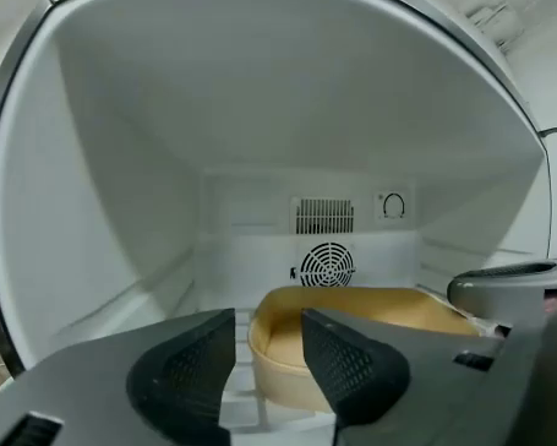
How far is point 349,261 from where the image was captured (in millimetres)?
259

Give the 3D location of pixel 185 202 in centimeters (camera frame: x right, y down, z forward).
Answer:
(-9.5, -2.0, 17.5)

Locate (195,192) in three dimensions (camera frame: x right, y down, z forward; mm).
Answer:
(-98, -35, 204)

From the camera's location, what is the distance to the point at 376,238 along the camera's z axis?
0.27 meters

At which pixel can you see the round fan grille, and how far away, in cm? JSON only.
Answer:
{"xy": [326, 264], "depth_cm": 24.8}

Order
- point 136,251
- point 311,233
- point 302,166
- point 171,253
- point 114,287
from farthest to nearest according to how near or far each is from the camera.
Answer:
point 311,233, point 302,166, point 171,253, point 136,251, point 114,287

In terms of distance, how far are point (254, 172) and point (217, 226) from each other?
0.08 metres

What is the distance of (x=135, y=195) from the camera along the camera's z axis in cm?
8.5

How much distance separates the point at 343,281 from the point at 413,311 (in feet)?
0.39

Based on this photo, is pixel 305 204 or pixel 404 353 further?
pixel 305 204

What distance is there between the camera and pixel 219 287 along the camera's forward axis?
0.750ft

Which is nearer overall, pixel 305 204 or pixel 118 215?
pixel 118 215

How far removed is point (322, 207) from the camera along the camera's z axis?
252 mm

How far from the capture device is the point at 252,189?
0.764 feet

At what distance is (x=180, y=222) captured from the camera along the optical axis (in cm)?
16.1

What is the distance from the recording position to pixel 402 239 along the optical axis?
0.28 m

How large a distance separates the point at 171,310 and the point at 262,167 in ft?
0.60
